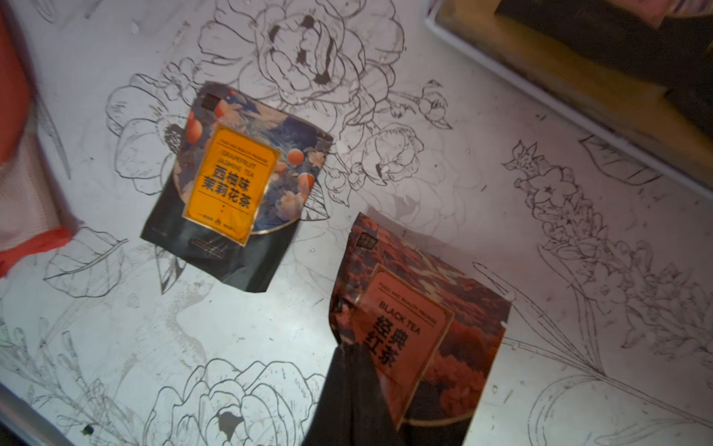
How far is the point at (629,380) from me, looking through this camera?
A) 0.13 m
B) 0.08 m
A
Say the depth of the point at (210,221).
A) 0.14 m
B) 0.25 m
A
What's the depth to the point at (275,92)?
A) 0.08 m
B) 0.14 m
B
Estimate how far from the lens the orange-labelled tea bag at (235,186) is.
A) 0.03 m
B) 0.13 m
C) 0.28 m
D) 0.06 m
B
how far away is the point at (584,343) from the camera in this shot
A) 0.20 m
B) 0.13 m
B
Is the separation between the worktop at (115,327) and the camera under 0.088 m?
A) No
B) Yes
A
